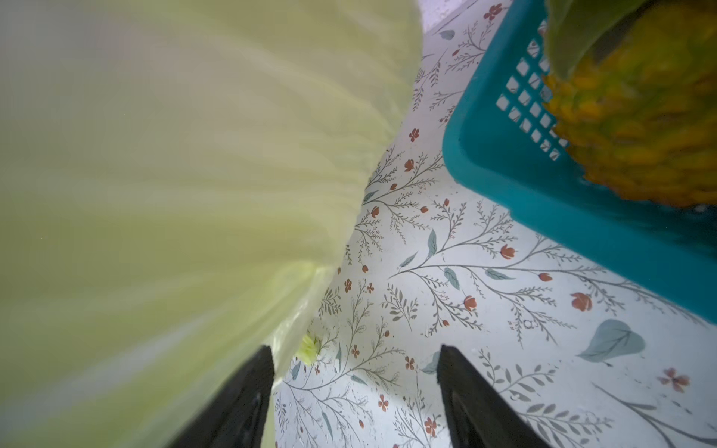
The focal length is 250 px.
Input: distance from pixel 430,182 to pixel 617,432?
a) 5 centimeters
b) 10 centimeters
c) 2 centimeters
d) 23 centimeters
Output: d
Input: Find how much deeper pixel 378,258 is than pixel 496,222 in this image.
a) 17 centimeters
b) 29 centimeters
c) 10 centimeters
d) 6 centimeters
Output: c
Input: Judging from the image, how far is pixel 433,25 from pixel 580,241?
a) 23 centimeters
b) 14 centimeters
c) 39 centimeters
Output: c
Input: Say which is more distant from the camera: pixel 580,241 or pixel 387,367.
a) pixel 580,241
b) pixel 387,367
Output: b
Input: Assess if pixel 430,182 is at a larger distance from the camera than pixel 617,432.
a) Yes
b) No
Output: a
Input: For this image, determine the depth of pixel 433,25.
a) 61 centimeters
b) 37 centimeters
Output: b
